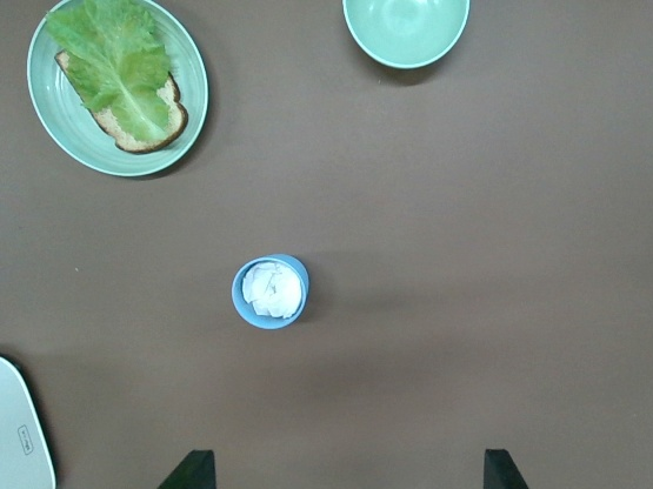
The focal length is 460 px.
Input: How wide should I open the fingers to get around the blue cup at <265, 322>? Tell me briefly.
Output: 3.2 inches, roughly.
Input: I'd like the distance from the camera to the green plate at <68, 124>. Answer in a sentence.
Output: It's about 20.9 inches away.
